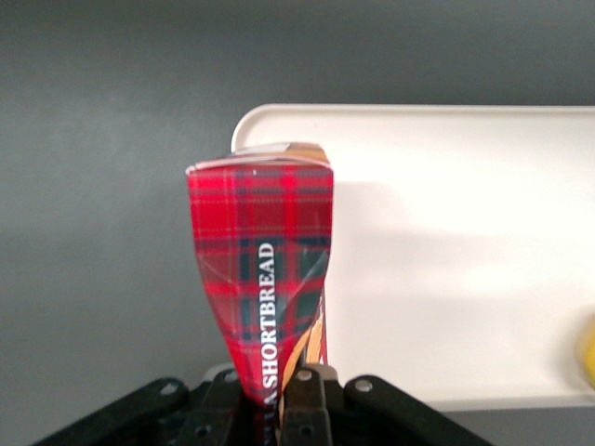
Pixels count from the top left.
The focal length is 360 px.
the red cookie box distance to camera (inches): 4.0
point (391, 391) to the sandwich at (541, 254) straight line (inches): No sandwich in this image.
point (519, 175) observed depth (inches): 12.4
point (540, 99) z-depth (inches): 12.2
